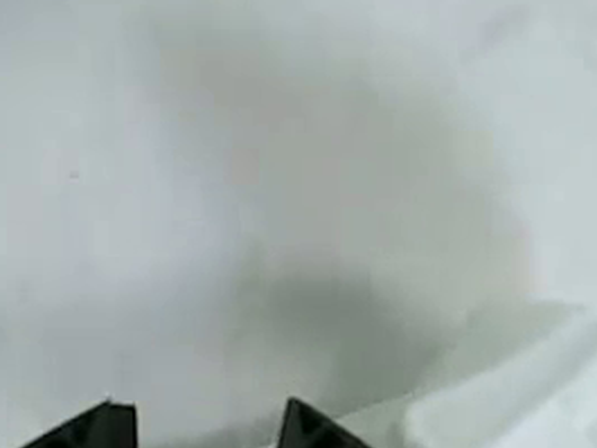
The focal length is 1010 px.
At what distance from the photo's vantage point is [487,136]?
19.7 centimetres

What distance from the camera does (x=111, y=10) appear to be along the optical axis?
0.179 metres

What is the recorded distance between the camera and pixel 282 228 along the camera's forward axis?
0.632 feet

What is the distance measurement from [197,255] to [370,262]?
33 mm

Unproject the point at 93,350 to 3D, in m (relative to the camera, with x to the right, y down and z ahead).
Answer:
(-0.039, 0.024, 0.190)

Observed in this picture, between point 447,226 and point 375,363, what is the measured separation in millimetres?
30

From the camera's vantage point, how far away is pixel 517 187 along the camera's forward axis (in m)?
0.200

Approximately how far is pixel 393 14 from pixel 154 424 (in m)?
0.089

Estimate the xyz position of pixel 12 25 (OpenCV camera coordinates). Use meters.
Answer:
(-0.050, -0.035, 0.177)

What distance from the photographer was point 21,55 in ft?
0.583

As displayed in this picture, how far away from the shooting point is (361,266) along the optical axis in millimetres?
197

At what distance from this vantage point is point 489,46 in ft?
0.635

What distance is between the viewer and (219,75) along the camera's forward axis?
0.185m

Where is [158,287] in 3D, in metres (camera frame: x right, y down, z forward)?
(-0.026, 0.012, 0.190)

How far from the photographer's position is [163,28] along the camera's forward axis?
0.596ft

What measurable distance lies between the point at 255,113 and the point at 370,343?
50 mm
